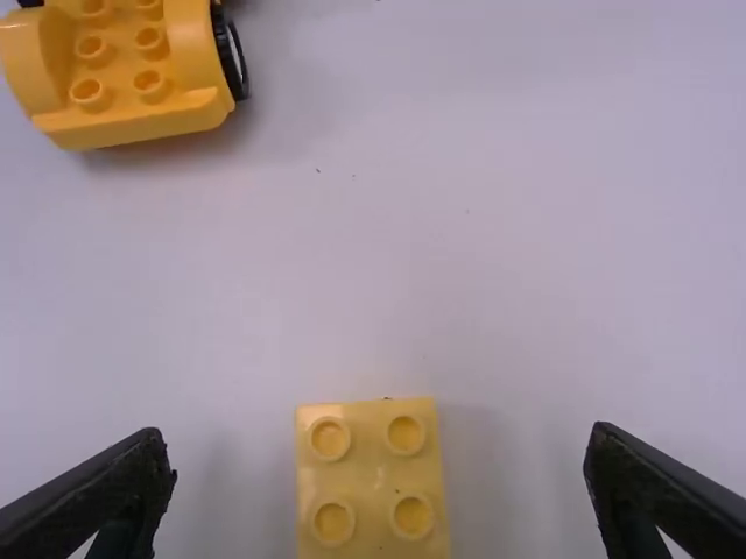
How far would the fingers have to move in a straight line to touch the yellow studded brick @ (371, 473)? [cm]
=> 0.5 cm
